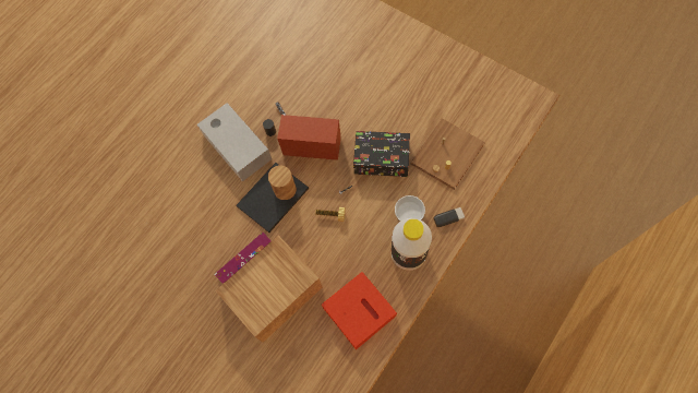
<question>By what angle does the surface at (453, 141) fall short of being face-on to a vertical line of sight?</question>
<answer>0 degrees.</answer>
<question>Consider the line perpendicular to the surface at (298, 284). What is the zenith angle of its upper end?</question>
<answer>0 degrees.</answer>
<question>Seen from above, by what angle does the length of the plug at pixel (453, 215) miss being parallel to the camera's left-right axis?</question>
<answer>19 degrees.</answer>
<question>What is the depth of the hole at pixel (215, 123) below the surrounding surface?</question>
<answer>0.010 metres.</answer>
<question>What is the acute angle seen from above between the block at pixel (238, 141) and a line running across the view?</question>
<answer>50 degrees.</answer>
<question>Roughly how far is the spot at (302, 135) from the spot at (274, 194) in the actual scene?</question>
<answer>0.116 metres.</answer>
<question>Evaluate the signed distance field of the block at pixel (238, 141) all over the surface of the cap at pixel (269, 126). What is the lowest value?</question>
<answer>0.022 metres.</answer>
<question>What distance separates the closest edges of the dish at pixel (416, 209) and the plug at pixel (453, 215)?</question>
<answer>0.017 metres.</answer>
